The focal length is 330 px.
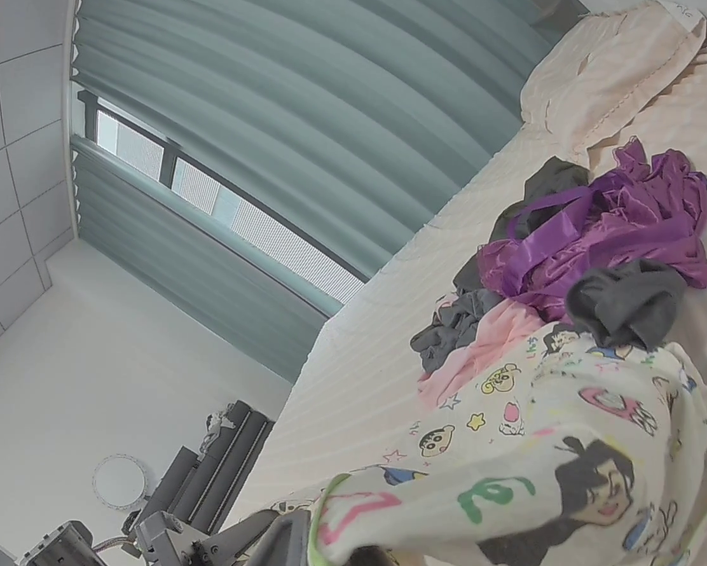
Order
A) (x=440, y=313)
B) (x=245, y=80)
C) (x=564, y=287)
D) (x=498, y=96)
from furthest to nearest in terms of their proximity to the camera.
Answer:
1. (x=245, y=80)
2. (x=498, y=96)
3. (x=440, y=313)
4. (x=564, y=287)

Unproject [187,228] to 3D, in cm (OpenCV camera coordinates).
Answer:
(-122.8, -44.1, 229.6)

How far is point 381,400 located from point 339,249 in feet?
4.73

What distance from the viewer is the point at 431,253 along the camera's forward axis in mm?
1124

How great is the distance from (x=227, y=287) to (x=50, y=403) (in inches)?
79.76

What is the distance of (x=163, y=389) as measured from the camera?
270.6cm

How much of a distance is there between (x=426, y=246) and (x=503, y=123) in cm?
73.2

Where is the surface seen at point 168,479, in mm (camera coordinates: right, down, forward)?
(-1468, 1535, 2061)

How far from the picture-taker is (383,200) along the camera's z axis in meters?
1.78

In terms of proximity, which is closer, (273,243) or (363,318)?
(363,318)

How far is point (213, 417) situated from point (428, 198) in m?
2.58

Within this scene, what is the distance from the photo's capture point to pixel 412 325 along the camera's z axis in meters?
0.87

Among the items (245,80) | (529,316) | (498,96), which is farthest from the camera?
(245,80)

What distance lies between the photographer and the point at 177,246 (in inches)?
96.51

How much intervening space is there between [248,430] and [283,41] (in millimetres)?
2872

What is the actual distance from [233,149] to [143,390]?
232.8 centimetres

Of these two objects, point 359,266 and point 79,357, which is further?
point 79,357

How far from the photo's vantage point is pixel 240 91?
1595 mm

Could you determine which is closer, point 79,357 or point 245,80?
point 245,80

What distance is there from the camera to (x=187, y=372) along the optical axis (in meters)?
2.80

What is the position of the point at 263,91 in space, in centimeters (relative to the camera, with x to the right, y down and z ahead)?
(-43.0, -99.7, 157.3)

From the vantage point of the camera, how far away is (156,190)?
7.111ft

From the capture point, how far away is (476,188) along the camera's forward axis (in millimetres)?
1121
